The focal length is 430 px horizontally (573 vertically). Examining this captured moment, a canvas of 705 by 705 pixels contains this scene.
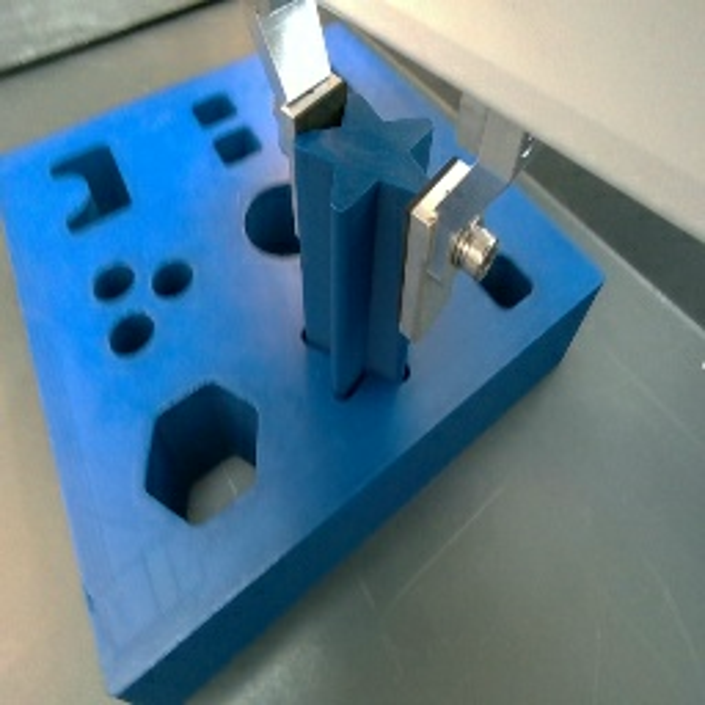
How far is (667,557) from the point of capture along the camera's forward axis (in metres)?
0.19

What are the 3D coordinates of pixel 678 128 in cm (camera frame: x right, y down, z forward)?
(4.9, -2.5, 6.2)

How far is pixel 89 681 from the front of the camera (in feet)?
0.54

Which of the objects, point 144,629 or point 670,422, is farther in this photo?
point 670,422

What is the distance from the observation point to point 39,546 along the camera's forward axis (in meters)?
0.19

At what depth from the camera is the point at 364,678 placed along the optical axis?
167mm

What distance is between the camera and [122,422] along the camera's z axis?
16.0cm

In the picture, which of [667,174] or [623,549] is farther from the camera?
[623,549]

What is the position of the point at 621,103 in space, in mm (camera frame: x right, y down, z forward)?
(43, -29, 66)

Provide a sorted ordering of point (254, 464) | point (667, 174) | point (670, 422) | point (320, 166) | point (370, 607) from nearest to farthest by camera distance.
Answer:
1. point (667, 174)
2. point (320, 166)
3. point (370, 607)
4. point (254, 464)
5. point (670, 422)

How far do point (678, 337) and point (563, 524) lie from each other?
126mm

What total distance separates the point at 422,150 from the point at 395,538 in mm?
127

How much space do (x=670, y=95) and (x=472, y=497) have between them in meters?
0.16

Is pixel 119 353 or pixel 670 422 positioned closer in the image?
pixel 119 353

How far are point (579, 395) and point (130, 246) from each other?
23.5cm

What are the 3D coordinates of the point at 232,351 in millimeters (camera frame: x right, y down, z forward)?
(-46, 0, 176)

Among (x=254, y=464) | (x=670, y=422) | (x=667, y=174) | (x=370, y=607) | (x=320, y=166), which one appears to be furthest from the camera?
(x=670, y=422)

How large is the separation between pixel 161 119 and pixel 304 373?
16.0 cm

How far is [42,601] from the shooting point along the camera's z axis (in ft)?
0.58

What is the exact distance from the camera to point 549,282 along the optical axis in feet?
0.65

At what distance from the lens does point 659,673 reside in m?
0.17

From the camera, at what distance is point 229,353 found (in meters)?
0.17

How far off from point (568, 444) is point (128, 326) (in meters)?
0.21
